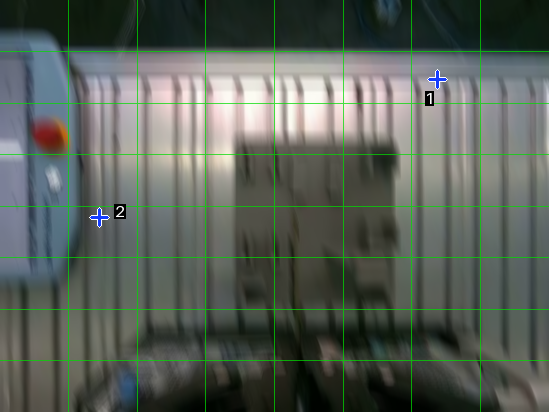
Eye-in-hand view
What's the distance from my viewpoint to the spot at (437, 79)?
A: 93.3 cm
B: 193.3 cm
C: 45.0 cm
C
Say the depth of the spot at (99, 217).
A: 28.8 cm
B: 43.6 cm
B
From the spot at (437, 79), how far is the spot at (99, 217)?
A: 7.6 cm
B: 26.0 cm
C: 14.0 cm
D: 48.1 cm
D
